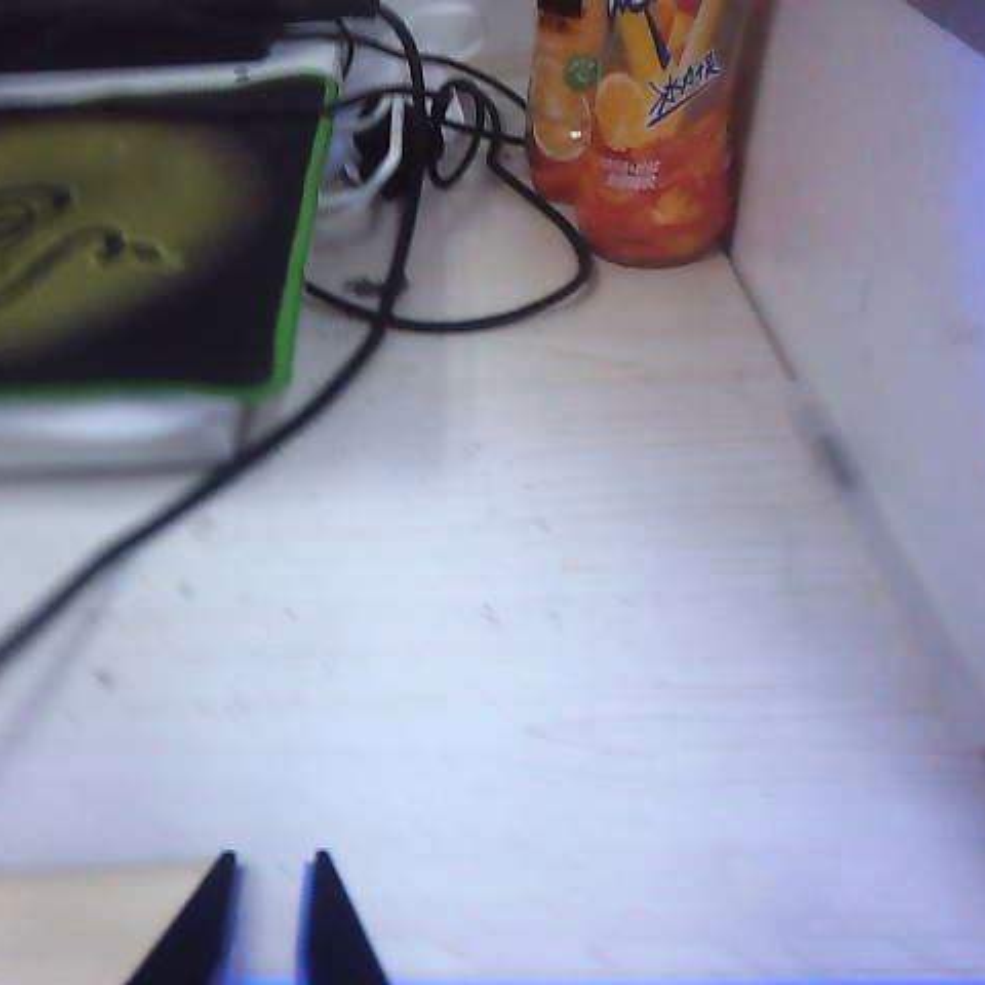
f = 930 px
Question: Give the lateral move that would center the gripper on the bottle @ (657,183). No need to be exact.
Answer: 125mm to the right

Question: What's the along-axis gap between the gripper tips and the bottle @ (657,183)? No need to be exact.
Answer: 339mm

